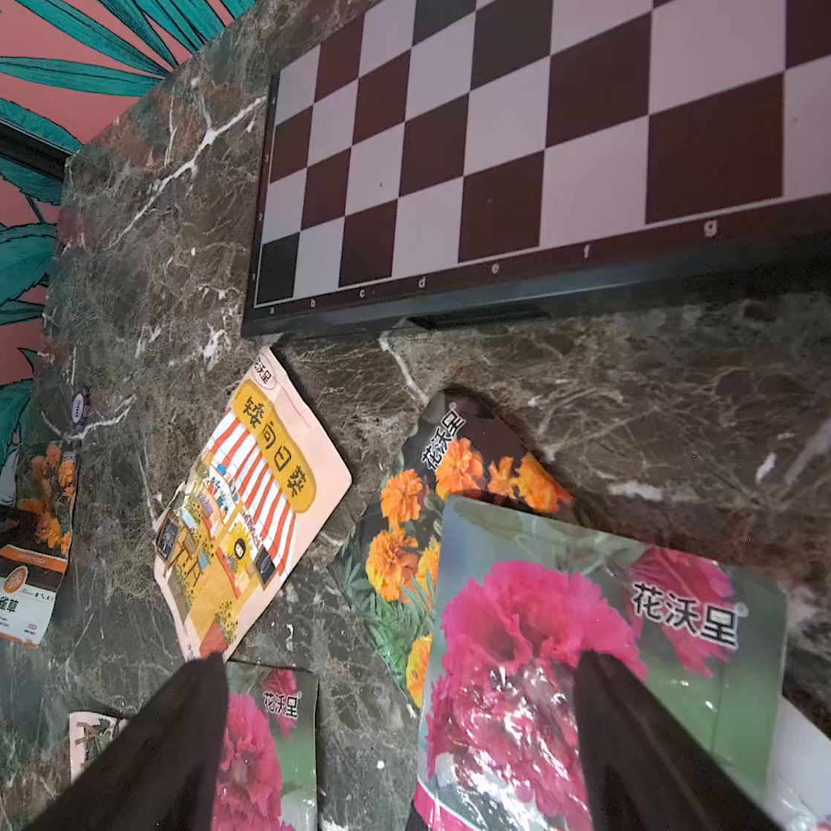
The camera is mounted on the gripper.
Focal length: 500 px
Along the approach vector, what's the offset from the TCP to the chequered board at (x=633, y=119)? 10.7cm
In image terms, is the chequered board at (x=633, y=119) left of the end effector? No
